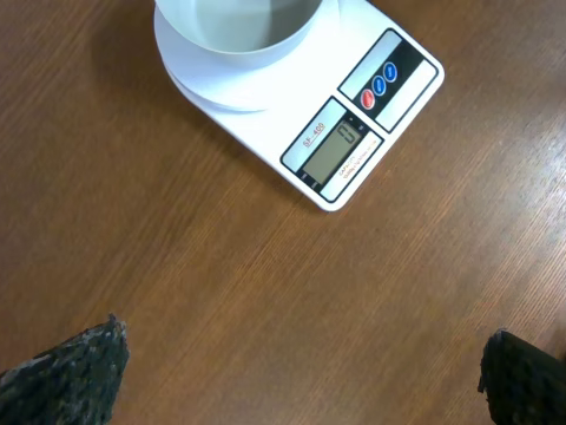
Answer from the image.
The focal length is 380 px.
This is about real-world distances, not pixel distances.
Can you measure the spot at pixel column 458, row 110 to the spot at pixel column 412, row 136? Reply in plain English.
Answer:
Just about 46 mm.
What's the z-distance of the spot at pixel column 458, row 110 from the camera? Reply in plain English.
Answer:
Depth: 315 mm.
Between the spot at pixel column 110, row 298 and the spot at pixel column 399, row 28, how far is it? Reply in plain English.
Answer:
Around 324 mm.
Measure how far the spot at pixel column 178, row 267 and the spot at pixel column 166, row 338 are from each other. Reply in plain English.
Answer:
approx 58 mm
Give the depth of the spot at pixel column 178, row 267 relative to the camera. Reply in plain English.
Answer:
About 325 mm from the camera.
